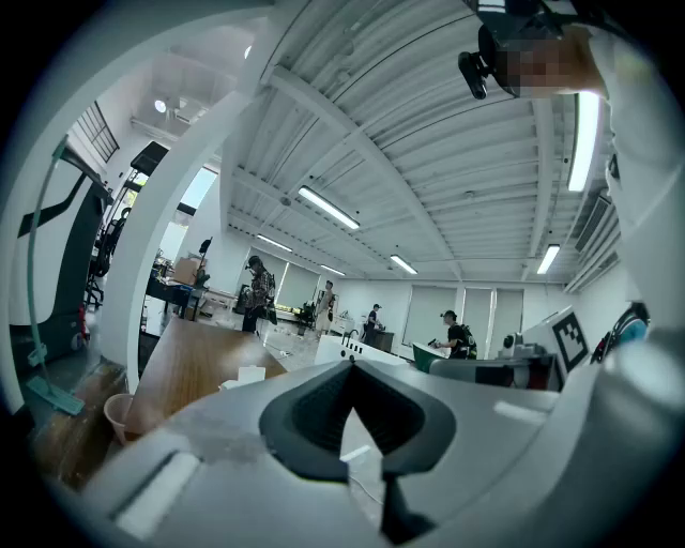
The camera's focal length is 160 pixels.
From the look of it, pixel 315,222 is 10.3 ft from the camera.
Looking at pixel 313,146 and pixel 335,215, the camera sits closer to pixel 313,146.
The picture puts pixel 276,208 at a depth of 10.1 ft.
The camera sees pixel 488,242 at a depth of 8.3 ft.
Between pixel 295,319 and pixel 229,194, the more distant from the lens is pixel 295,319.
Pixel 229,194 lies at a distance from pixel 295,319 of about 13.6 ft.
